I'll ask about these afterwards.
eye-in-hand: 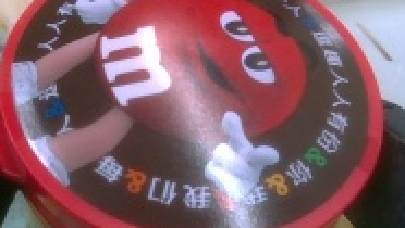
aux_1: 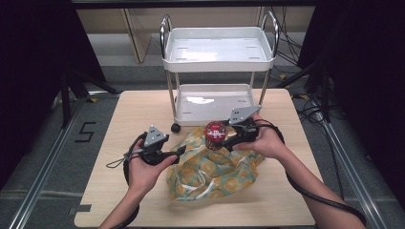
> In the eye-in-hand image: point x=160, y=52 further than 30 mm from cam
yes
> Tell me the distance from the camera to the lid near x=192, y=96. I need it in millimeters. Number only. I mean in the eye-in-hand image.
63
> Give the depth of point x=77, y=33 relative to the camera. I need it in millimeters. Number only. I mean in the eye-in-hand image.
67
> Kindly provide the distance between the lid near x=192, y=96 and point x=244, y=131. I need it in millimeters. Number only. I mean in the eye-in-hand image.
8
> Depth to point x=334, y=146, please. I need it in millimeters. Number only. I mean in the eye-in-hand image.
65
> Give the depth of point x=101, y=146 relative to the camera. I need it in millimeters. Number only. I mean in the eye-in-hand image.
58
